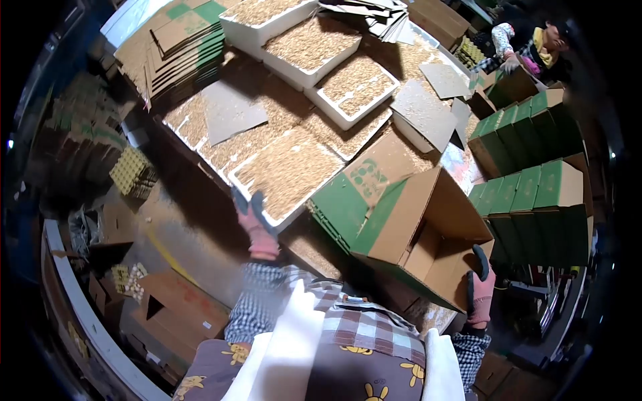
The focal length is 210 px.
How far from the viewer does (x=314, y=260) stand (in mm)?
569

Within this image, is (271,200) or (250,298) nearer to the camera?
(250,298)

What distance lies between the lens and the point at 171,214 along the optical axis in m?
1.208

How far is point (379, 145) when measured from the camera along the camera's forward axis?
0.477 m

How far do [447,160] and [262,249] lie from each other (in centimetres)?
71.2

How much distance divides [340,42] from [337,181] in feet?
1.260

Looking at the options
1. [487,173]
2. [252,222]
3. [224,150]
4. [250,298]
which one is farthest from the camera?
[487,173]

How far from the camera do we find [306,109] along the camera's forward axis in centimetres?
55.4

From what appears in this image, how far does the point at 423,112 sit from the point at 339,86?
301mm

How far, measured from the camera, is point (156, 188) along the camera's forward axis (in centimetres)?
122.4

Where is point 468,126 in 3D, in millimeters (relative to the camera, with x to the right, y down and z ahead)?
(644, -313, 654)

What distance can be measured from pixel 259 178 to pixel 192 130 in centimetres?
30.4

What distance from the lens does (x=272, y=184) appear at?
453 mm

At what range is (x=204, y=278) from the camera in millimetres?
1140

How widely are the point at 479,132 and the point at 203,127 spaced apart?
39.92 inches

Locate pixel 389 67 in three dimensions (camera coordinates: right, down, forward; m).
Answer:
(0.259, -0.475, 0.586)

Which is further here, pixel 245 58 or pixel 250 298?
pixel 245 58

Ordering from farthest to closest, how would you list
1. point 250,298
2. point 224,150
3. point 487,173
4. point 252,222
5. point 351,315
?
point 487,173, point 224,150, point 252,222, point 250,298, point 351,315

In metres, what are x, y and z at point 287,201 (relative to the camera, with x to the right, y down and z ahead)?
(-0.062, 0.001, 0.442)

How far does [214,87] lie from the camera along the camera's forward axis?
53.6cm

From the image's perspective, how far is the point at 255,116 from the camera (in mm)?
531

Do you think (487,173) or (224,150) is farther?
(487,173)

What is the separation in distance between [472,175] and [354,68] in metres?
0.621
